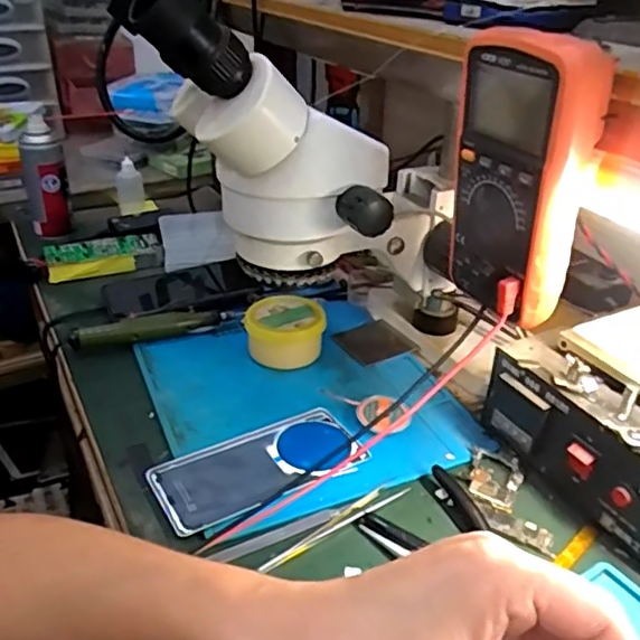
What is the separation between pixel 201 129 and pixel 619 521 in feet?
1.26

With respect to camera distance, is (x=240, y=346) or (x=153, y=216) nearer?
(x=240, y=346)

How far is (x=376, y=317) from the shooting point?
71.5 centimetres

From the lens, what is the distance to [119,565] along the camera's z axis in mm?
289

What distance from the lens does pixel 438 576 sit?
0.736ft

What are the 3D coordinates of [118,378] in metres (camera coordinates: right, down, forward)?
(-0.191, 0.055, 0.608)

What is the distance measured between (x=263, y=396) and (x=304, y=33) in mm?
443

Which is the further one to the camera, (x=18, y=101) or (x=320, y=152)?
(x=18, y=101)

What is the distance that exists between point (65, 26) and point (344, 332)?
2.934ft

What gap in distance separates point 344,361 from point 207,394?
13.9 cm

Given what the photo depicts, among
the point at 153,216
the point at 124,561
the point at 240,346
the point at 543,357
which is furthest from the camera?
the point at 153,216

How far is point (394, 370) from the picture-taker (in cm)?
62.6

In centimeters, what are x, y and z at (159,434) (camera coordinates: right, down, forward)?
(-13.4, 9.6, 53.8)

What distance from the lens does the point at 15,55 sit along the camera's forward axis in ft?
3.60

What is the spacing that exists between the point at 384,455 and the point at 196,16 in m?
0.35

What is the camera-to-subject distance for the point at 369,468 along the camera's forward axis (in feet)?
1.67

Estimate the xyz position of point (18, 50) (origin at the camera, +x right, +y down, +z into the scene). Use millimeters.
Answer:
(-524, -467, 1118)

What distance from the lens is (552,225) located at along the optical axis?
0.40 m

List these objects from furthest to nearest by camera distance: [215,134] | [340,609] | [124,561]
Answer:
1. [215,134]
2. [124,561]
3. [340,609]

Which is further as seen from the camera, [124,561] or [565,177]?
[565,177]

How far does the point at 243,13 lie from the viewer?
35.38 inches

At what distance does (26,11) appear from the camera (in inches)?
43.03

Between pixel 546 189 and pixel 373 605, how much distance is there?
0.26 m
